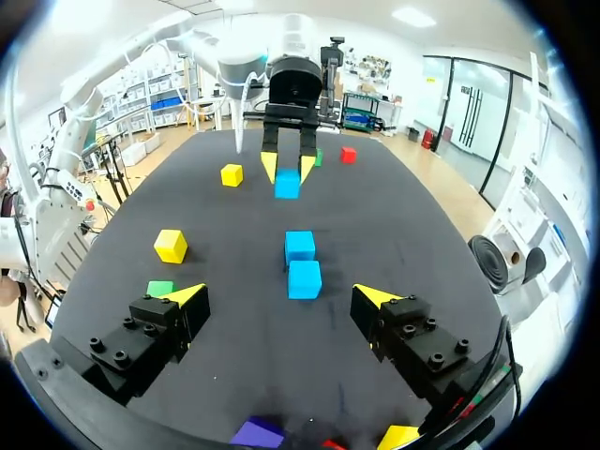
Query: Before I do anything, I need to know how wide the small blue cube located at (x=305, y=283) is.
Result: roughly 3.1 cm
Query: hey which is further back, the red cube located at (x=349, y=154) or the yellow cube located at (x=170, y=246)
Result: the red cube
